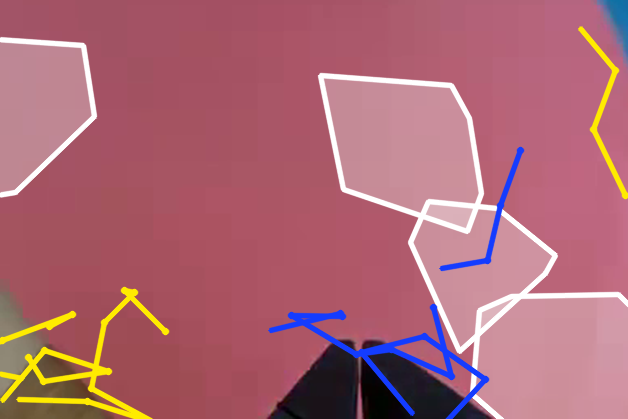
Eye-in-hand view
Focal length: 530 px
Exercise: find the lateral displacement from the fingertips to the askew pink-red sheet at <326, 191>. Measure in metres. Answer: 0.006 m to the left.
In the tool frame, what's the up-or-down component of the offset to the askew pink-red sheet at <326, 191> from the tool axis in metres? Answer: 0.025 m up.
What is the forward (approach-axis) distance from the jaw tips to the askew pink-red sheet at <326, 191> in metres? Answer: Roughly 0.063 m.
